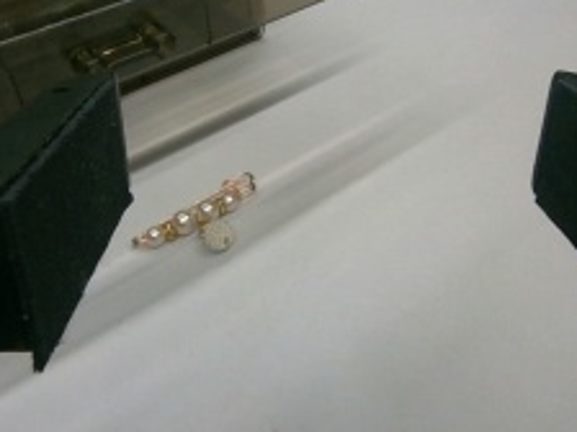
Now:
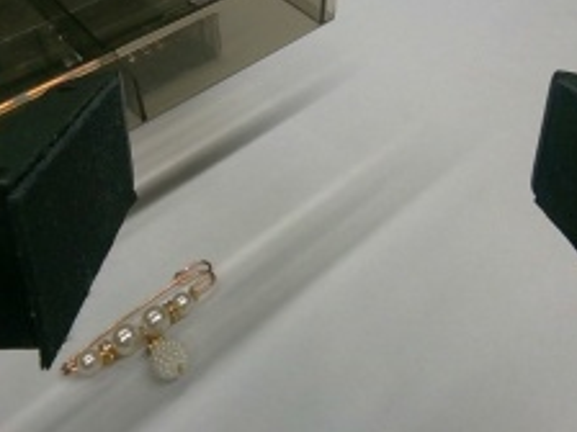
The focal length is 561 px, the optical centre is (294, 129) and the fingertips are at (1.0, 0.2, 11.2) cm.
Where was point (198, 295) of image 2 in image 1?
[242, 197]
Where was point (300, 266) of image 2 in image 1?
[326, 182]
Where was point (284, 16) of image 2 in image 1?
out of view
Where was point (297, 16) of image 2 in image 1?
out of view
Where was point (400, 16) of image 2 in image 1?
[419, 12]
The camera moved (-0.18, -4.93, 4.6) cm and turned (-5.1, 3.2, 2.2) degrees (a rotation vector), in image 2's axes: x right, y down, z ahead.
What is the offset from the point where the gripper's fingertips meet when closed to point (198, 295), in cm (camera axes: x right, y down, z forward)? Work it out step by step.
In image 1: (242, 197)
Lens distortion: small
Without the rotation = (242, 197) rotated by (5.1, -3.2, -2.2) degrees = (212, 150)
Shift in y = 150 − 295 = -145 px
Pixels from centre = 150 − 129 = 21 px
Depth = (focal length × move down − pixels from centre × move ahead) / shift = (561 × (-4.93) − 21 × 4.6) / (-145) = (-2765.73 − 96.6) / (-145) = -2862.33 / (-145) = 19.7 cm
Right of the camera = (x − centre x) × depth / focal length = (198 − 294) × 19.7 / 561 = -3.4 cm
Down from the camera = (y − centre y) × depth / focal length = (295 − 129) × 19.7 / 561 = 5.8 cm
Offset = (right, down, depth) − fingertips = (-3.4, 5.8, 19.7) − (1.0, 0.2, 11.2) = (-4.4, 5.6, 8.5) cm
Between the fingers? no
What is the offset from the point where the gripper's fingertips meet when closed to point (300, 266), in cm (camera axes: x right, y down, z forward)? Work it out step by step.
In image 1: (326, 182)
Lens distortion: small
Without the rotation = (326, 182) rotated by (5.1, -3.2, -2.2) degrees = (296, 131)
Shift in y = 131 − 266 = -135 px
Pixels from centre = 131 − 129 = 2 px
Depth = (focal length × move down − pixels from centre × move ahead) / shift = (561 × (-4.93) − 2 × 4.6) / (-135) = (-2765.73 − 9.2) / (-135) = -2774.93 / (-135) = 20.6 cm
Right of the camera = (x − centre x) × depth / focal length = (300 − 294) × 20.6 / 561 = 0.2 cm
Down from the camera = (y − centre y) × depth / focal length = (266 − 129) × 20.6 / 561 = 5.0 cm
Offset = (right, down, depth) − fingertips = (0.2, 5.0, 20.6) − (1.0, 0.2, 11.2) = (-0.8, 4.8, 9.4) cm
Between the fingers? no
